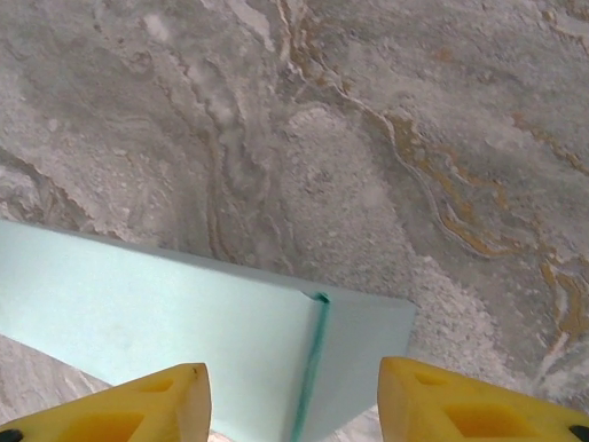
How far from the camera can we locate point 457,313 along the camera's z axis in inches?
7.53

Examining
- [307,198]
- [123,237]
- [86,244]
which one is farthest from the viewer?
[123,237]

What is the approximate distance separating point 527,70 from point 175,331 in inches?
7.07

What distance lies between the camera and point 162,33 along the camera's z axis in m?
0.30

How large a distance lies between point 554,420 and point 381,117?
175mm

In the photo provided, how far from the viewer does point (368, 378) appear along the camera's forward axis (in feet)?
0.49

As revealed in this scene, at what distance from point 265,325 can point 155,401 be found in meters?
0.04

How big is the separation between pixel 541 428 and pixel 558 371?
0.13 m

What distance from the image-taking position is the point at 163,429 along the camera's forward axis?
0.214 feet

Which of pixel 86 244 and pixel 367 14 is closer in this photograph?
pixel 86 244

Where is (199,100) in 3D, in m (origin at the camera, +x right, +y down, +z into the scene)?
(-0.059, -0.075, 0.276)

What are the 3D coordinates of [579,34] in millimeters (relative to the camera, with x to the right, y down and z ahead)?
(120, -79, 187)

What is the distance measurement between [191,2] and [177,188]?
0.13 meters

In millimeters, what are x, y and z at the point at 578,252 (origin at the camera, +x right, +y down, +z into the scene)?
(111, 12, 175)

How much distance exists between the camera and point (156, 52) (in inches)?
11.85

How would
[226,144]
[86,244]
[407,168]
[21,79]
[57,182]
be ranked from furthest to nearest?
[21,79], [57,182], [226,144], [407,168], [86,244]

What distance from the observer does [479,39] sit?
205 millimetres

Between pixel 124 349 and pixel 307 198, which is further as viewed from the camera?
pixel 307 198

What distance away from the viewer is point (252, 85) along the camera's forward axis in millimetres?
260

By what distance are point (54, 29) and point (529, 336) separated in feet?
1.31

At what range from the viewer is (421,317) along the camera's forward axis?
0.20m

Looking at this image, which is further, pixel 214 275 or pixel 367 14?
pixel 367 14

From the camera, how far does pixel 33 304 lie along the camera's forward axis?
156mm
